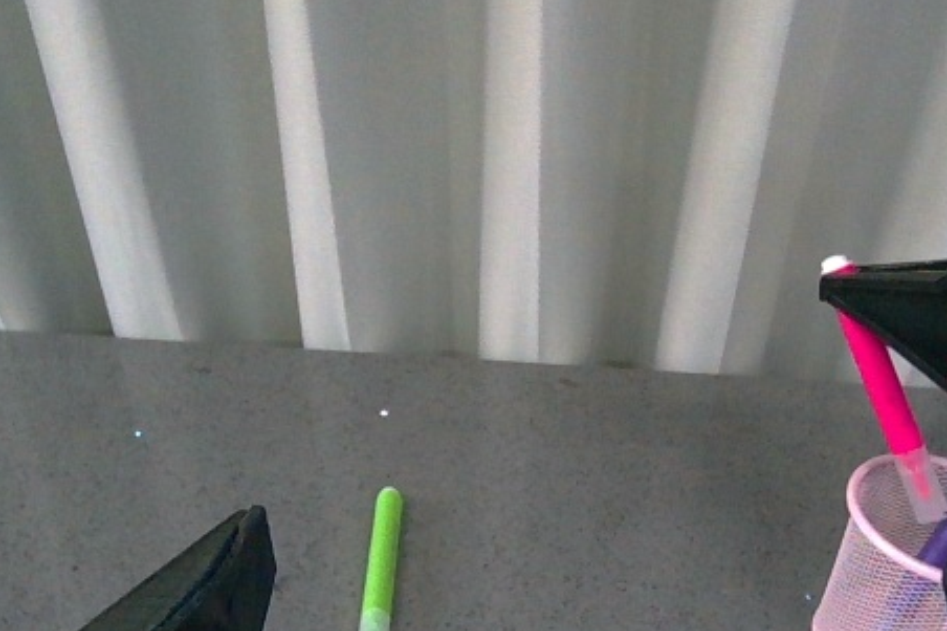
To line the gripper up with the lime-green marker, it needs to move 8.6 cm left.
The lateral move that lines the hand up with the pink pen is 15.1 cm right.
In the gripper's forward direction, the gap from the tips to the pink pen measures 24.1 cm.
The gripper's remaining advance to be level with the lime-green marker is 24.9 cm.
In my own camera frame, to point at the lime-green marker I have to go down.
